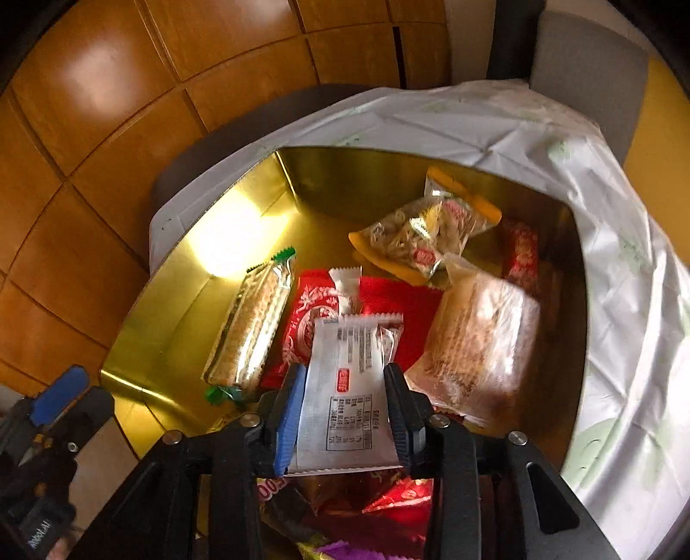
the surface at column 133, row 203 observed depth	52 centimetres
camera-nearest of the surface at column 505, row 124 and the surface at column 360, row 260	the surface at column 360, row 260
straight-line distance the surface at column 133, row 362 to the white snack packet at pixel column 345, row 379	19 centimetres
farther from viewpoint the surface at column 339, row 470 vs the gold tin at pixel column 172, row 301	the gold tin at pixel column 172, row 301
